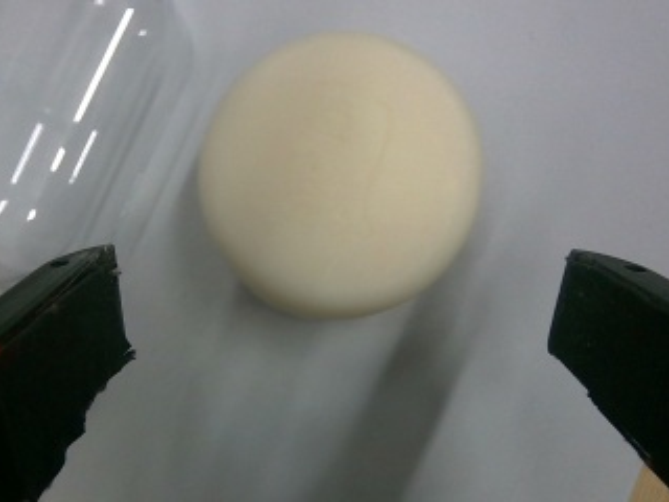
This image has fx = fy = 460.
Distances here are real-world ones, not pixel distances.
1. What is the direct line distance between point column 147, row 258 and point column 162, row 442? Round it.
5 cm
2. What is the direct line distance between point column 239, row 180 and point column 310, row 388? Round it.
7 cm
3. What is the direct line distance between point column 295, row 477 and point column 437, row 454? Round it.
4 cm
4. In this picture, how far from the camera is point column 295, row 477? Round it.
13 cm
5. Estimate the distance from the camera to point column 310, row 388. Round it.
13 cm
6. Need depth of point column 147, row 258 from the camera. Round it.
13 cm
7. whats closer to the camera point column 437, row 454 or point column 454, row 137
point column 454, row 137
